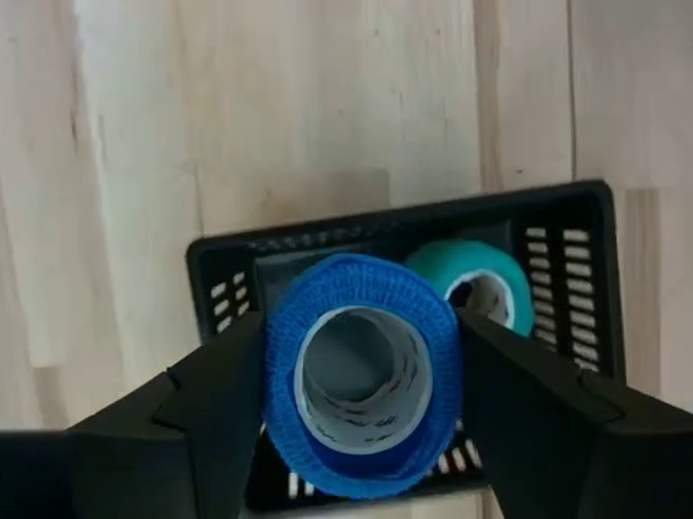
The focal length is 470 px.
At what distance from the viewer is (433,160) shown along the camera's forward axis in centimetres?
22.2

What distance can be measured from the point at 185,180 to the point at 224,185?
18 mm

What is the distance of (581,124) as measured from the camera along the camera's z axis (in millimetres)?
226

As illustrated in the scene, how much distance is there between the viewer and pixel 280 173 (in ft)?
0.72

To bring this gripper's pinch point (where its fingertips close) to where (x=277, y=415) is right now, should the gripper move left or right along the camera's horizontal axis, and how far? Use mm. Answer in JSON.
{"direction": "left", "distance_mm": 19}

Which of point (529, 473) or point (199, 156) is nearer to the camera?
point (529, 473)

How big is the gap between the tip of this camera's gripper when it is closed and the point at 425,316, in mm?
18

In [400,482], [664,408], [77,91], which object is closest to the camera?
[664,408]

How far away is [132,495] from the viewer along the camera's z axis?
0.04 meters

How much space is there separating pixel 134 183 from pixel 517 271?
0.17m

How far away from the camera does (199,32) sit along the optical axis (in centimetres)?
20.9

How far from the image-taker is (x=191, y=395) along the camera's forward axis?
0.07 m

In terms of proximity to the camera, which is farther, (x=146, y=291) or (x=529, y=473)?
(x=146, y=291)

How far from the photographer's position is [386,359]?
0.399 ft

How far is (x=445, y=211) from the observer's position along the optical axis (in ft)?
0.57

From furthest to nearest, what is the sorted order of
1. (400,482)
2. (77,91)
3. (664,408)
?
(77,91) > (400,482) > (664,408)

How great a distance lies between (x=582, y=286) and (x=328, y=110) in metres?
0.13

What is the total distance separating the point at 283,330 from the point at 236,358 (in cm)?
1.7

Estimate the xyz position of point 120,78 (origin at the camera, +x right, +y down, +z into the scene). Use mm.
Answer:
(-103, -83, 209)

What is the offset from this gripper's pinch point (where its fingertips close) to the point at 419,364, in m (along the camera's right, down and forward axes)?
(0.011, 0.004, -0.006)

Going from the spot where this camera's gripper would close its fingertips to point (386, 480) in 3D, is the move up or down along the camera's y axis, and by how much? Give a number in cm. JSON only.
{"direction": "down", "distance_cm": 2.7}

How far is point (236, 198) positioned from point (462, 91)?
11.6 cm

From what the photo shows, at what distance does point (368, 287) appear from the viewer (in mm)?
97

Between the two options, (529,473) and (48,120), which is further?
(48,120)

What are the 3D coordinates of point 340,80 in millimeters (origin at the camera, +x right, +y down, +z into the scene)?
(-3, -82, 215)

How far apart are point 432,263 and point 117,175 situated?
0.488ft

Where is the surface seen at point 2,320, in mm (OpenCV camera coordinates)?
(-166, 30, 217)
